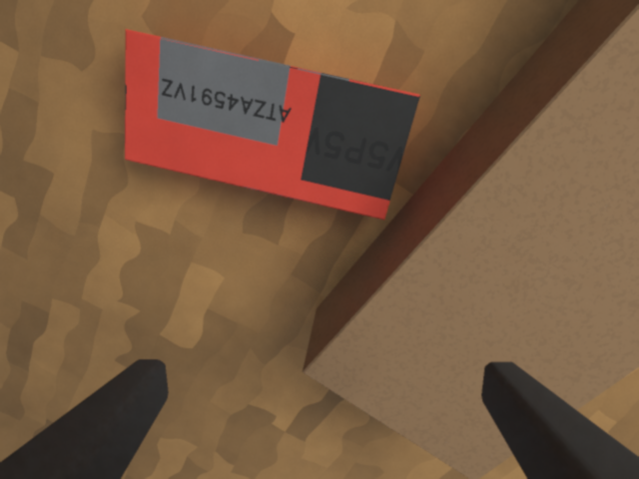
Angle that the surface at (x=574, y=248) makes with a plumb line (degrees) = 90°
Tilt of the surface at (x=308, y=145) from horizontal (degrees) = 0°
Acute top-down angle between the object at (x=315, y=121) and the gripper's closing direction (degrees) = 12°
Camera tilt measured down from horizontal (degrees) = 67°
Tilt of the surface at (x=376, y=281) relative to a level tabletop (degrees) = 89°
